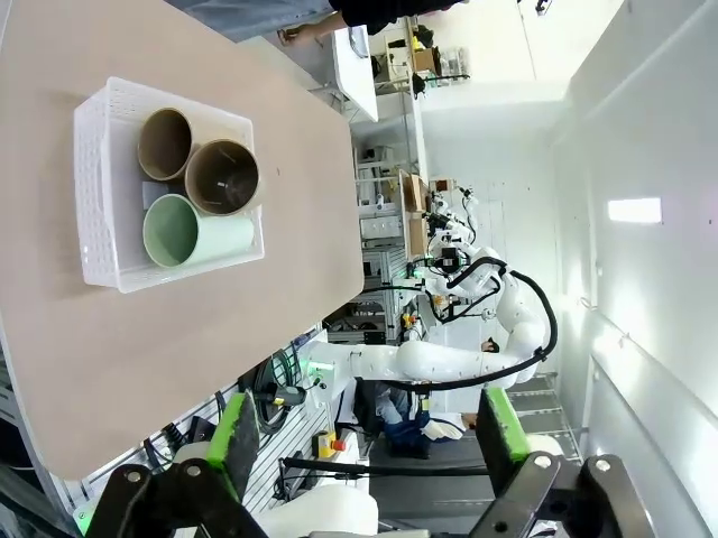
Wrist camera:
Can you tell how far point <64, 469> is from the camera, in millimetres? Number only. 299
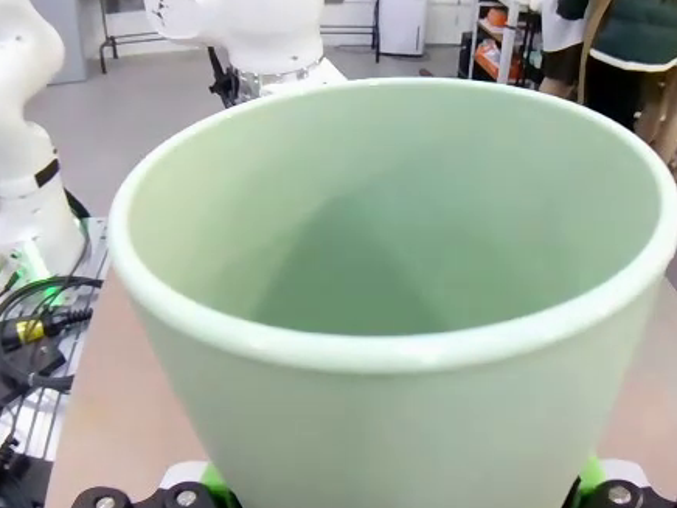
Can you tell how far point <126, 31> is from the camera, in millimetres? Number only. 3627
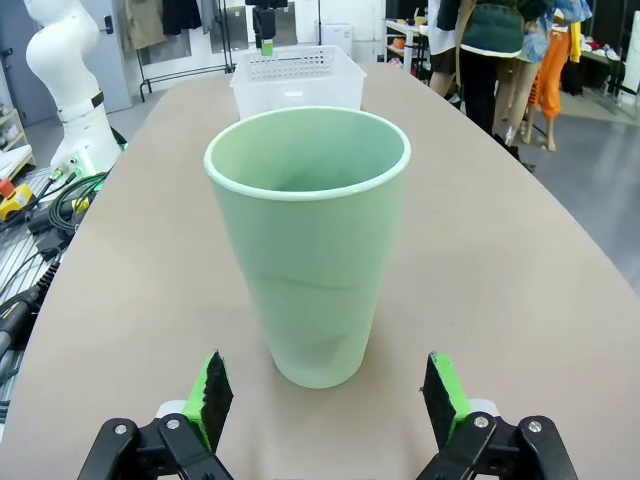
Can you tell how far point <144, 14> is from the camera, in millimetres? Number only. 2710
